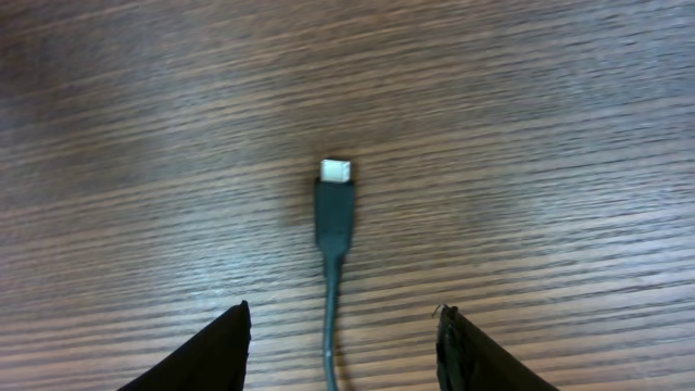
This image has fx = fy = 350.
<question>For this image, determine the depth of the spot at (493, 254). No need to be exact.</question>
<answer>roughly 12 cm</answer>
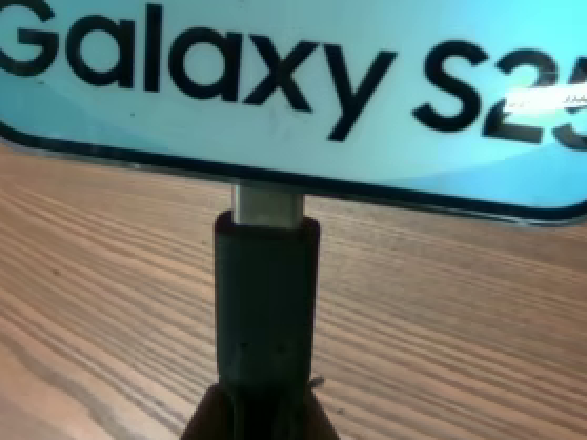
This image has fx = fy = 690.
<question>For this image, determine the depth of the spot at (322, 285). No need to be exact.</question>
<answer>roughly 38 cm</answer>
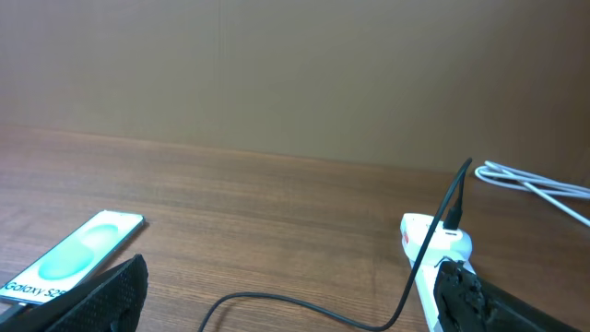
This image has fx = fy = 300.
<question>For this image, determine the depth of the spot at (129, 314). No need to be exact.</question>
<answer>roughly 8 cm</answer>
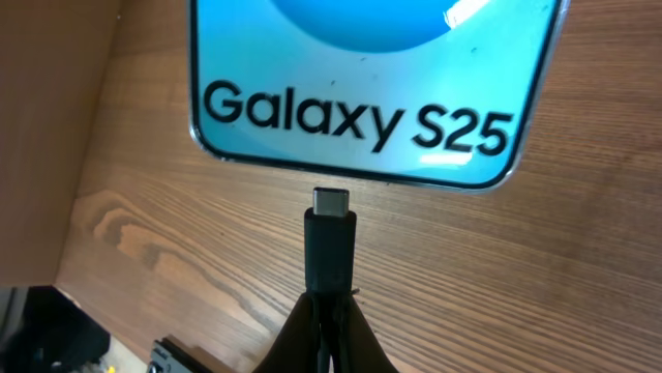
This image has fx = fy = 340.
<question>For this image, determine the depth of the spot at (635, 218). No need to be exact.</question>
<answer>roughly 26 cm</answer>
